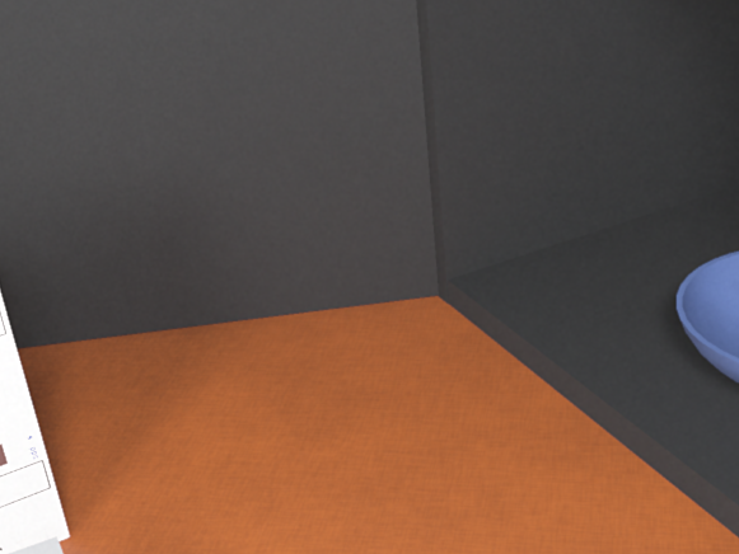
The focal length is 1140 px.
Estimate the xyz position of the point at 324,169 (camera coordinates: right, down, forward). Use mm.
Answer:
(-25, -60, 638)

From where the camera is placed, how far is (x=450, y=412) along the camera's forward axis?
0.578 metres

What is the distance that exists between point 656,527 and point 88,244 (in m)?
0.348

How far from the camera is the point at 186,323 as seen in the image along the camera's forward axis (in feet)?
2.217

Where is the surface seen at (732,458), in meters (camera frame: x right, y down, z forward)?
(0.161, 0.080, 0.496)

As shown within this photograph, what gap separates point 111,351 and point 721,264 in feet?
1.133

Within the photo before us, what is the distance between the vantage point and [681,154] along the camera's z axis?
0.714 meters

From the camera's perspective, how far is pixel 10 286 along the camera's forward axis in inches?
25.81

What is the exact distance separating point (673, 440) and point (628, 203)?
0.234 m

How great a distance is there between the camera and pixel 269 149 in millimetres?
630

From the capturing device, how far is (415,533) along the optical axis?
1.640 ft

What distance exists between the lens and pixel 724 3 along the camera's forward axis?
0.682 metres

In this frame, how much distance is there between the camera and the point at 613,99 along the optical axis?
2.205ft

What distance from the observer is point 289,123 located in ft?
2.049

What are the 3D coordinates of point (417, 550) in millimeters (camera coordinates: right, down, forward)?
(21, 118, 490)
